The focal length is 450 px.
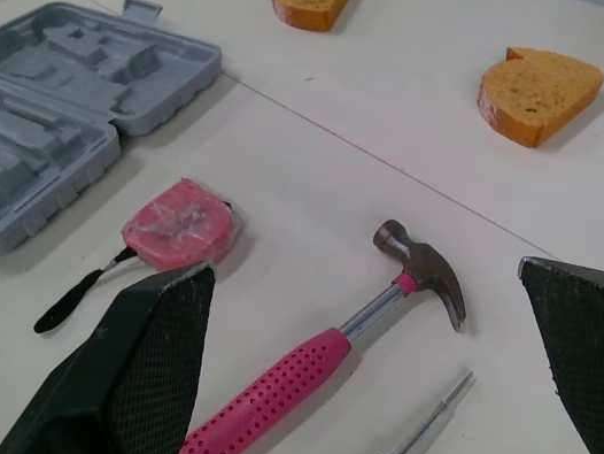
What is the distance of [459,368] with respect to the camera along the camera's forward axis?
22.3 cm

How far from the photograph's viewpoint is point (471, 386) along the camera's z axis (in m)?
0.217

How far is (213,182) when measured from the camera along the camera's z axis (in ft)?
1.047

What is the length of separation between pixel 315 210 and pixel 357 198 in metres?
0.032

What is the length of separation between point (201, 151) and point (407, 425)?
23.8 centimetres

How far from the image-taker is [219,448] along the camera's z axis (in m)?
0.191

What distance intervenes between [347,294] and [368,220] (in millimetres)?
61

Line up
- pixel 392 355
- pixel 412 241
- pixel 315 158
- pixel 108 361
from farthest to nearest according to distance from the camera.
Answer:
pixel 315 158, pixel 412 241, pixel 392 355, pixel 108 361

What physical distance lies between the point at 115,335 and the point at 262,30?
45.7cm

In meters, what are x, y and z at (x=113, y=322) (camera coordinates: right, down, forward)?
(-0.029, 0.015, 0.070)

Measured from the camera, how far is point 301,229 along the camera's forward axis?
288 mm

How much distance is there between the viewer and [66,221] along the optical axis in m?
0.294

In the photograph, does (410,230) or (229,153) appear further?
(229,153)

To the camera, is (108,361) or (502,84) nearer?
(108,361)

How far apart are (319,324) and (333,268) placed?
40 mm

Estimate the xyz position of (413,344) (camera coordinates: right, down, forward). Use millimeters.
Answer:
(59, 62, 232)

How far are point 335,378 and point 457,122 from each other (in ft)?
0.809

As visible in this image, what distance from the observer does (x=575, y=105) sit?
13.87 inches

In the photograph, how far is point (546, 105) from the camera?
13.54 inches

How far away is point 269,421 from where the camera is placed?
20.0 cm

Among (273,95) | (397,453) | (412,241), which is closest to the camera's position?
(397,453)

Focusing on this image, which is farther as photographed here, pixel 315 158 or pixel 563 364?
pixel 315 158

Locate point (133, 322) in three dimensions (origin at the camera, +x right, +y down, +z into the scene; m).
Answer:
(-0.025, 0.015, 0.069)
